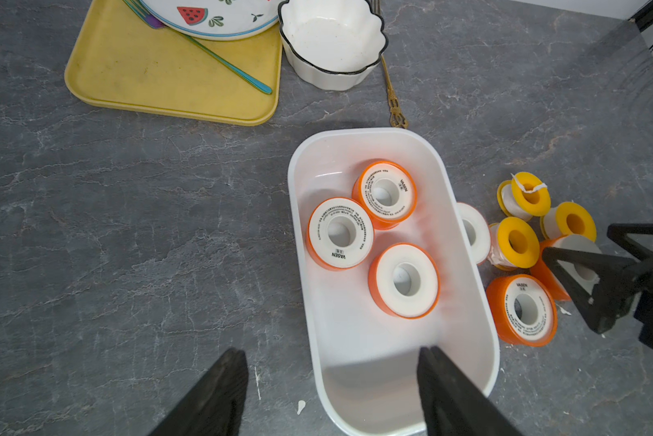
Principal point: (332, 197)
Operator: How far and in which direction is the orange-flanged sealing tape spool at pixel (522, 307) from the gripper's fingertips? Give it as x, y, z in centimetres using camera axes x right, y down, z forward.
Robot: 22.4, 6.3, 22.4
